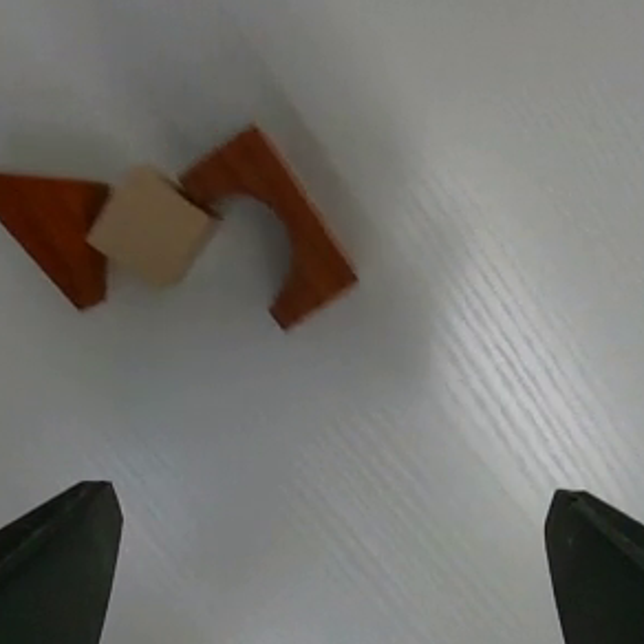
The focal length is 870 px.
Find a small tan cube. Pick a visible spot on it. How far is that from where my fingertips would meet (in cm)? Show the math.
Where the fingertips would meet: pixel (324, 516), depth ≈ 14.9 cm
Small tan cube: pixel (151, 230), depth ≈ 27.4 cm
Ahead = object depth - fingertip depth = 27.4 - 14.9 = 12.5 cm
Right of the fingertips ≈ -5.7 cm
Down from the fingertips ≈ -7.2 cm
Distance = sqrt(ahead^2 + right^2 + down^2) = sqrt(12.5^2 + (-5.7)^2 + (-7.2)^2) = 15.5 cm
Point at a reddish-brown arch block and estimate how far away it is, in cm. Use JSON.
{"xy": [243, 168], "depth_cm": 27.0}
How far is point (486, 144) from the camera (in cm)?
29.3
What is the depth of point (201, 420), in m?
0.315
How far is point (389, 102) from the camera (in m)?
0.291
